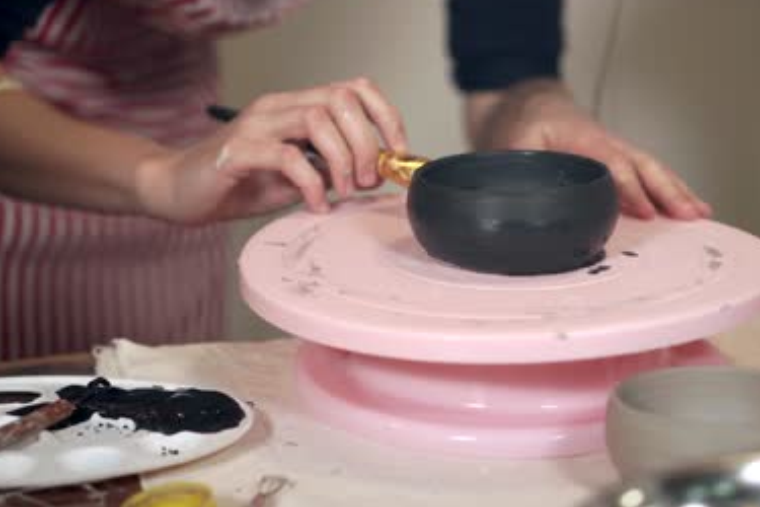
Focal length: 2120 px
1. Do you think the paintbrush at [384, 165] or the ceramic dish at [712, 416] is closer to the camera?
the ceramic dish
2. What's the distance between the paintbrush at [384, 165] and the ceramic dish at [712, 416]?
271 millimetres
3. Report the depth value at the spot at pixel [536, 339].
919 millimetres
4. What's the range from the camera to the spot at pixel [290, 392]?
1041 millimetres
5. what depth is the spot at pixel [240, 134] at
1117 millimetres
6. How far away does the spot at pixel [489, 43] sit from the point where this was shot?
1429 millimetres
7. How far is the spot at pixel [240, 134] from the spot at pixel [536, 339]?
263 millimetres
